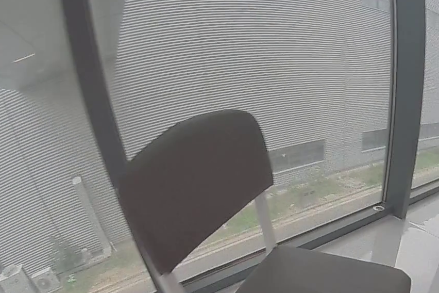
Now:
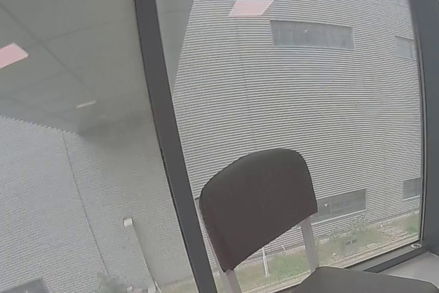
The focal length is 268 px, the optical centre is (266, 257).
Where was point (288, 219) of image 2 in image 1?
[241, 197]
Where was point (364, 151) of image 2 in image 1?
[328, 108]
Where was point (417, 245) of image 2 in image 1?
[379, 208]
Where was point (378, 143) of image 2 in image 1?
[344, 98]
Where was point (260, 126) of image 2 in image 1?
[210, 77]
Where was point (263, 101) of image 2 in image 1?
[213, 48]
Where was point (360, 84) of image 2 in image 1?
[328, 32]
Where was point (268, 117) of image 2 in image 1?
[219, 67]
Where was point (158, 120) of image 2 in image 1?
[83, 76]
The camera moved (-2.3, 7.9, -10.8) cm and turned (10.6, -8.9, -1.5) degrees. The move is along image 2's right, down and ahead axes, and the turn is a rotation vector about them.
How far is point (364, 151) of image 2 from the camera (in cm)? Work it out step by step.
Match in image 1: (328, 108)
Lens distortion: too large to triangulate
Estimated depth ≈ 133.6 cm
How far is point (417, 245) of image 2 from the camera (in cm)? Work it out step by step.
Match in image 1: (379, 208)
Lens distortion: too large to triangulate
Estimated depth ≈ 165.0 cm
